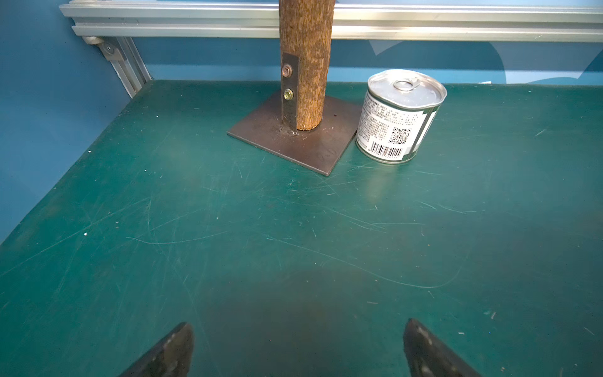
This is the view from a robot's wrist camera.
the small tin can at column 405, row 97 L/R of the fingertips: right
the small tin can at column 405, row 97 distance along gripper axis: 15.2 cm
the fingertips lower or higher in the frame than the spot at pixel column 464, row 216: lower
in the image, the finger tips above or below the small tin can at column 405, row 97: below
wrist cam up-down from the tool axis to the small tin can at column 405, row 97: up: 8.2 cm
